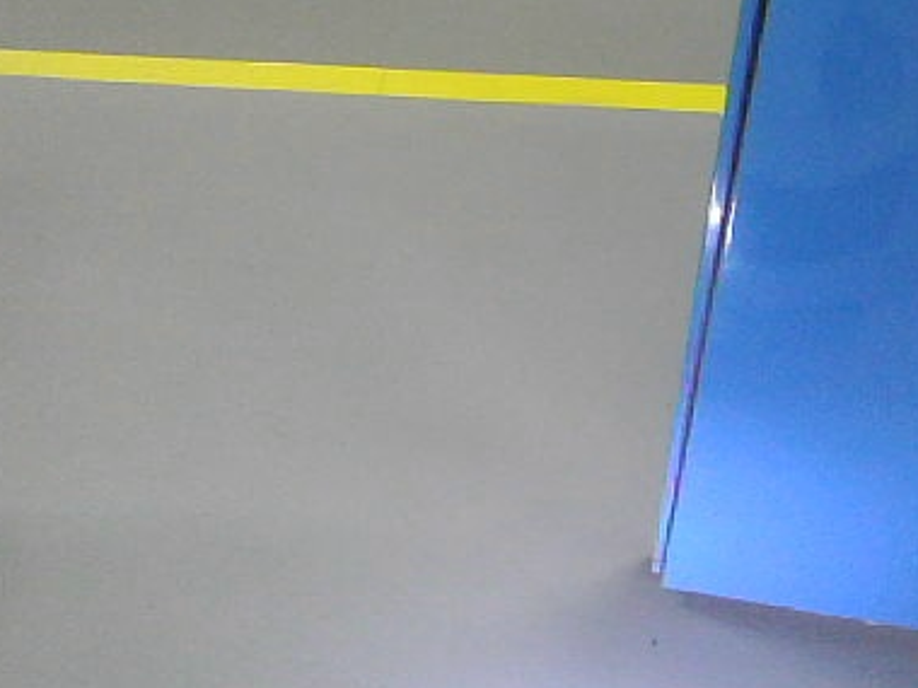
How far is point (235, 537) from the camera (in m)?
1.340
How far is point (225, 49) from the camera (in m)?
1.820
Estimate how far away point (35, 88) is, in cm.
177.3
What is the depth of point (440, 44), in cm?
181.9
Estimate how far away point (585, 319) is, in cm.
150.1
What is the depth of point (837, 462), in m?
0.983
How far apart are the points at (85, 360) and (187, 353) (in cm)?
13.0
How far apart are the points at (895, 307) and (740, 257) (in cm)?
11.2
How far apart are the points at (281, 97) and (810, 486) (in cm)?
101.3
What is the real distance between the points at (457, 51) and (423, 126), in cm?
15.3
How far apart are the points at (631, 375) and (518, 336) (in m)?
0.149
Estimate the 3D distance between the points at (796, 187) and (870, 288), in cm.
11.3
